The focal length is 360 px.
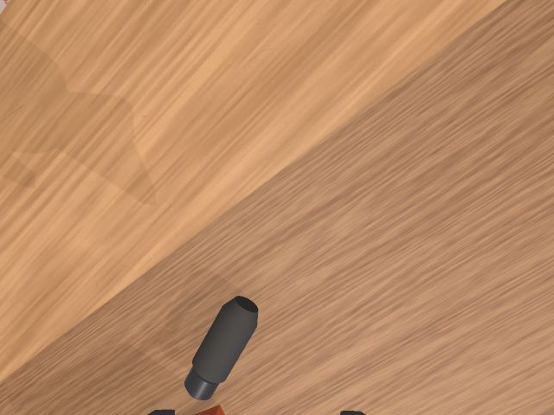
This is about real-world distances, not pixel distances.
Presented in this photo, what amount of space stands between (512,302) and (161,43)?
0.192 metres

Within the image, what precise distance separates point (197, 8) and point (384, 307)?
15.9 cm

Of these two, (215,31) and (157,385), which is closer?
(215,31)

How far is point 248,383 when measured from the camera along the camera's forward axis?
0.574ft

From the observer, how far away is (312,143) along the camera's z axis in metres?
0.160

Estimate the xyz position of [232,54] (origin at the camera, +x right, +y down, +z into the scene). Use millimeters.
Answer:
(-20, -69, 161)

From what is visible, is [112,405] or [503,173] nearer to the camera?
[503,173]

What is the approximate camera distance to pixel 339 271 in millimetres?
164

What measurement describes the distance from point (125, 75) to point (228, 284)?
11.2 cm

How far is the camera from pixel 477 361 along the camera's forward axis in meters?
0.161

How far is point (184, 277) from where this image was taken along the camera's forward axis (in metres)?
0.174

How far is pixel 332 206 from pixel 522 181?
7.6 cm

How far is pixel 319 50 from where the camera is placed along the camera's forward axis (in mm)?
156

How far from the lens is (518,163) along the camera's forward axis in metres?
0.151

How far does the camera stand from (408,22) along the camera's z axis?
151mm

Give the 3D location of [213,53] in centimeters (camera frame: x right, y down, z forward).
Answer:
(-2.9, -7.1, 16.2)
